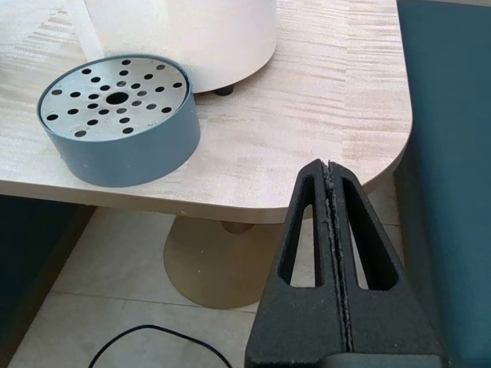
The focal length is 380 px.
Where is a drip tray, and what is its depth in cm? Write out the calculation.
Pixel: (117, 123)
Edges: (50, 139), (194, 103)
Size in pixels = sqrt((194 - 50)^2 + (139 - 103)^2) = 148 px
Real size ≈ 11.0 cm
Distance from the camera = focal length * real size / size in pixels = 380 * 11.0 / 148 = 28.2 cm
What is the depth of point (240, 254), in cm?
104.3
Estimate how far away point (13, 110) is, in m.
0.359
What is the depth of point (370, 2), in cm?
53.4
